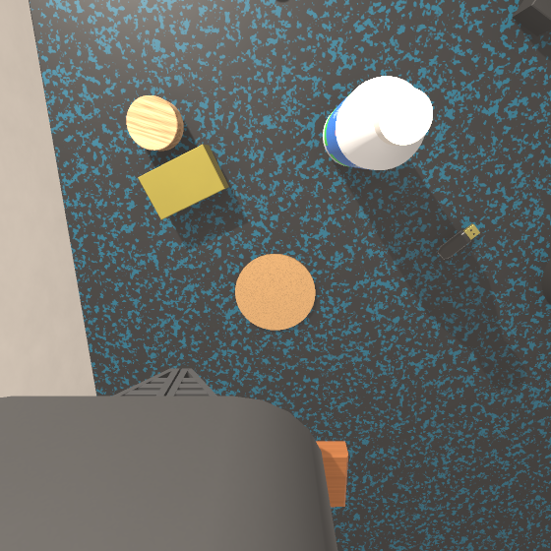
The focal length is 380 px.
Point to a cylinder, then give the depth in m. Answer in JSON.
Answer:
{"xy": [154, 123], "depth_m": 0.359}

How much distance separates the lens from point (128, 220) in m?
0.411

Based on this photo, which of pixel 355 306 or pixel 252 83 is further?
pixel 355 306

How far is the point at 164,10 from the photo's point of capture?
35.2cm

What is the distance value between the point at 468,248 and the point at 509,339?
4.90 inches

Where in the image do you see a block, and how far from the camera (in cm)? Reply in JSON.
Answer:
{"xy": [183, 181], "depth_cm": 36.8}

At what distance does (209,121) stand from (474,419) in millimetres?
467

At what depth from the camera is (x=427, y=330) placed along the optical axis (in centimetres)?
43.9

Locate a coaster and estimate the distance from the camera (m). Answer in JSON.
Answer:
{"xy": [275, 291], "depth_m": 0.426}

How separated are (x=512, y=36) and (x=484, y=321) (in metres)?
0.285

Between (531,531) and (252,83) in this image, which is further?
(531,531)

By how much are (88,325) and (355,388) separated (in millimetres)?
329

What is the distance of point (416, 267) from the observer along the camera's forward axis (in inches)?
16.44

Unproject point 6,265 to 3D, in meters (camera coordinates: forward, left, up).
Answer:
(0.602, 0.426, 0.016)

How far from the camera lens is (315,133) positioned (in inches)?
14.97

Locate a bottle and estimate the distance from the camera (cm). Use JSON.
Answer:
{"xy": [389, 122], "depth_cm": 21.4}

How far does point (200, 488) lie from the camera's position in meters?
0.064

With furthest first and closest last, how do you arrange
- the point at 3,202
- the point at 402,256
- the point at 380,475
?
the point at 3,202
the point at 380,475
the point at 402,256

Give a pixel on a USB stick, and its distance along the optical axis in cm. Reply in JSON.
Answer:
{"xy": [458, 241], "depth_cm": 39.8}

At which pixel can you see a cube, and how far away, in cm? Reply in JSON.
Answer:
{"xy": [534, 16], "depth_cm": 32.8}

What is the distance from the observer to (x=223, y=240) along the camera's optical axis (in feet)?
1.361

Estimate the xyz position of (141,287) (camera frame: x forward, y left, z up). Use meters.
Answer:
(0.434, 0.153, -0.014)

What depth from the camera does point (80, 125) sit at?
0.384m
